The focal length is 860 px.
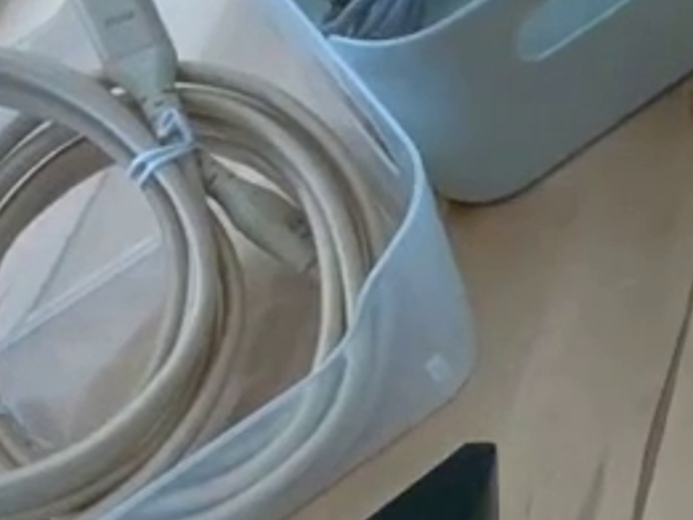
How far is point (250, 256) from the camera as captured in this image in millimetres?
281

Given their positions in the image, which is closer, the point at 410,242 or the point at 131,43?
the point at 410,242

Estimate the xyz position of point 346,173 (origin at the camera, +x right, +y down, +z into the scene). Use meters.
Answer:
(0.001, -0.024, 0.256)

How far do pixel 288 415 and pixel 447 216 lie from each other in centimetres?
9.4

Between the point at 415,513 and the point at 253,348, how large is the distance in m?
0.20

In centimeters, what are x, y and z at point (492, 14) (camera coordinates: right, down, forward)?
(3.7, -6.2, 21.9)

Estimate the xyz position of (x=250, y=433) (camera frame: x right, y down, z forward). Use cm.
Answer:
(-2.3, 4.3, 22.0)

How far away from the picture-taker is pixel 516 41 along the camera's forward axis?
234mm

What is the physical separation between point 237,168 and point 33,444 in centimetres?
10.2

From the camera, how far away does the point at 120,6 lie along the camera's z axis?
10.42 inches

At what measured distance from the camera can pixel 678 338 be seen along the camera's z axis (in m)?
0.23

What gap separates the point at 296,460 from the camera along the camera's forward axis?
24.0 cm

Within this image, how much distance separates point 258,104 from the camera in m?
0.27

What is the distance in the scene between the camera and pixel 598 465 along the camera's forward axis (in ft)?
0.73

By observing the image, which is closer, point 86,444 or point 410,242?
point 410,242

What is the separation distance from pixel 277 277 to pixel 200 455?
0.08 metres

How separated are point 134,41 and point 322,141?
2.26 inches

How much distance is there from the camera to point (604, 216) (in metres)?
0.26

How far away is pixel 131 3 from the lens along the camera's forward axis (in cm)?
26.5

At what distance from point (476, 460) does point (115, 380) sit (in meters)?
0.23

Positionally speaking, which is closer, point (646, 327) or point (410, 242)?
point (410, 242)
